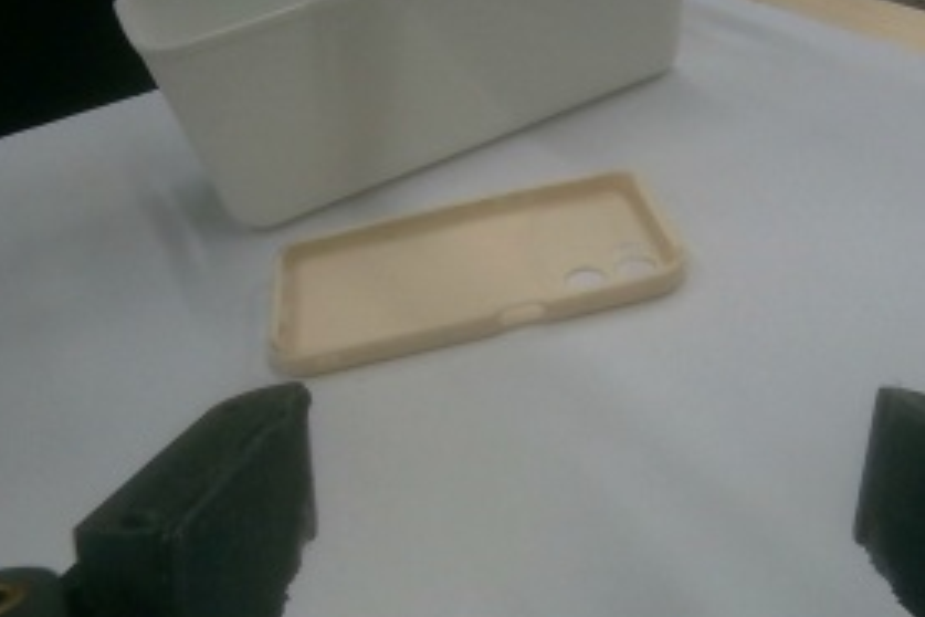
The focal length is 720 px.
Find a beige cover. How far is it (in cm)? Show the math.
Pixel: (482, 276)
Edges: (273, 316), (668, 226)
Apparent size = √((668 − 273)² + (316 − 226)²) = 405 px
Physical size ≈ 16.8 cm
Distance from the camera = focal length × physical size ÷ apparent size = 720 × 16.8 ÷ 405 = 29.9 cm
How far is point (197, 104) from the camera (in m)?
0.297
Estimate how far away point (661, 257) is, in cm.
29.8
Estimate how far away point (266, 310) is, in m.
0.309
